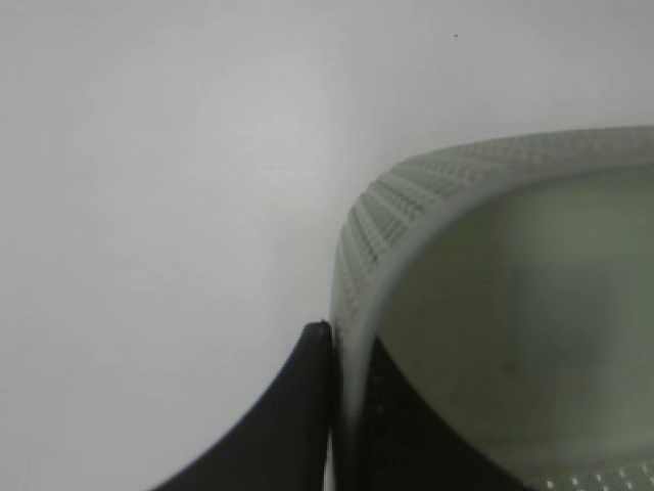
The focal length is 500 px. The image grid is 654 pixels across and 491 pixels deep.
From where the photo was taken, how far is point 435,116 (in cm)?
26.2

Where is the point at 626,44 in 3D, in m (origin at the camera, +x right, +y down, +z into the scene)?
(0.152, -0.093, 0.257)

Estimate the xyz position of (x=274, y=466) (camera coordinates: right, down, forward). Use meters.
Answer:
(-0.007, 0.031, 0.066)

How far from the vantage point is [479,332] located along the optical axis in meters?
0.191

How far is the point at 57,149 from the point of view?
26.0cm

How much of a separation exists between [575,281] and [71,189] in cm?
24.1

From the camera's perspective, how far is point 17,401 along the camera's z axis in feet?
0.930

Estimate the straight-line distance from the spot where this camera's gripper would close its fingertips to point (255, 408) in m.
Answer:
0.043

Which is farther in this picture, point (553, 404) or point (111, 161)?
point (111, 161)

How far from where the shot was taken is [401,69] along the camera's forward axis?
0.846 feet

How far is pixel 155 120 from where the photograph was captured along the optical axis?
0.258 meters

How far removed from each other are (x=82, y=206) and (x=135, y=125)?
51 mm

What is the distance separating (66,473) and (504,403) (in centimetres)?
24.8

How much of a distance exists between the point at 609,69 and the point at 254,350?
238mm

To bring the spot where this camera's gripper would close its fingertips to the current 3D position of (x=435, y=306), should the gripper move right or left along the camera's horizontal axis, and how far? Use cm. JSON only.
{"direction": "right", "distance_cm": 3.8}

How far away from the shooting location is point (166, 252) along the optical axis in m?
0.270

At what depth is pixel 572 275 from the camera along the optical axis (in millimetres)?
189

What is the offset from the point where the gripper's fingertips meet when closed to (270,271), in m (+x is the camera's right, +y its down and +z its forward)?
(-0.033, -0.008, 0.154)

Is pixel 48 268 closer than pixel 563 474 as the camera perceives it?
No

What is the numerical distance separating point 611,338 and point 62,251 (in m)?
0.262

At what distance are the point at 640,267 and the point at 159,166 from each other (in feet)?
0.727

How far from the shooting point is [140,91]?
256mm

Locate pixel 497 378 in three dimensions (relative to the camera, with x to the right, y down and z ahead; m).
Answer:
(0.066, 0.058, 0.195)

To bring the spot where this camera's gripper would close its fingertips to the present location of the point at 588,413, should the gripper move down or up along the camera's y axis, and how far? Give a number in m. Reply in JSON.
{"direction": "down", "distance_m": 0.041}

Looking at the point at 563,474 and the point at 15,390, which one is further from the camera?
the point at 15,390
